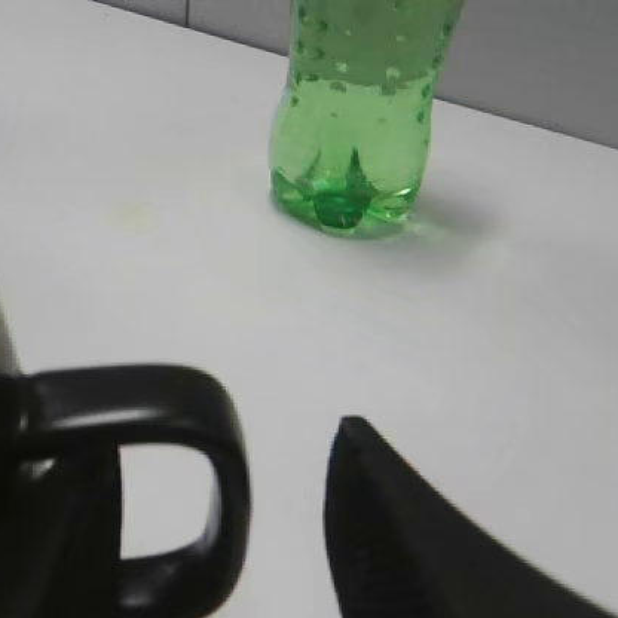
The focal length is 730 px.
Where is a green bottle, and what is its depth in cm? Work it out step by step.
Position in the image: (354, 118)
Edges: (283, 98), (430, 121)
Size in pixels = √((430 − 283)² + (121 − 98)²) = 149 px
Actual size ≈ 5.3 cm
Depth = focal length × actual size ÷ size in pixels = 730 × 5.3 ÷ 149 = 26.0 cm
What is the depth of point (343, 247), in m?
0.264
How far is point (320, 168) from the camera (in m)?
0.264
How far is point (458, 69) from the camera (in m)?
0.382
